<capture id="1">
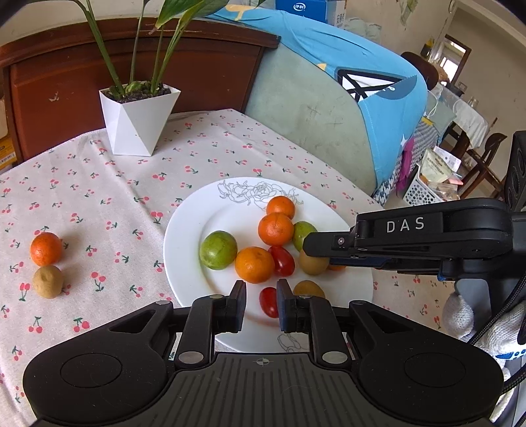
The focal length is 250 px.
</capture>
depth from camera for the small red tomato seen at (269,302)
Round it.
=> Close to 18 centimeters.
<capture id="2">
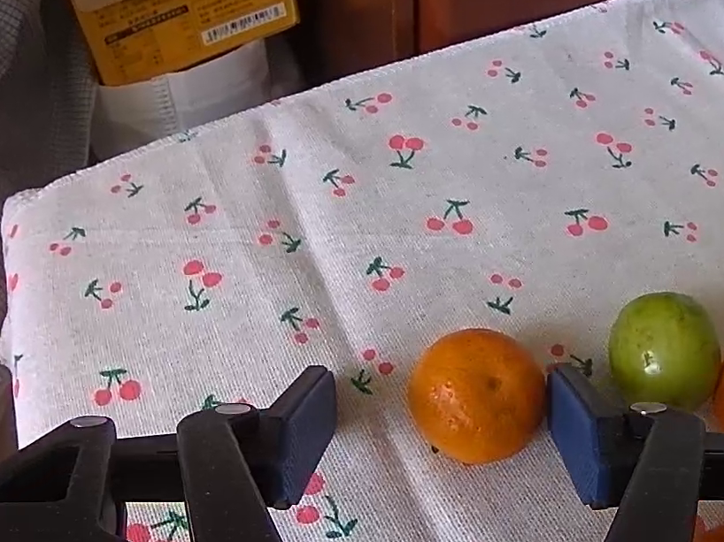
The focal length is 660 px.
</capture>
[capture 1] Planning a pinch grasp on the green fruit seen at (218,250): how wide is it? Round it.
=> I'd put it at 3 centimeters.
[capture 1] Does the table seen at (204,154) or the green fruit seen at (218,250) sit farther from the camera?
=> Farther: the table
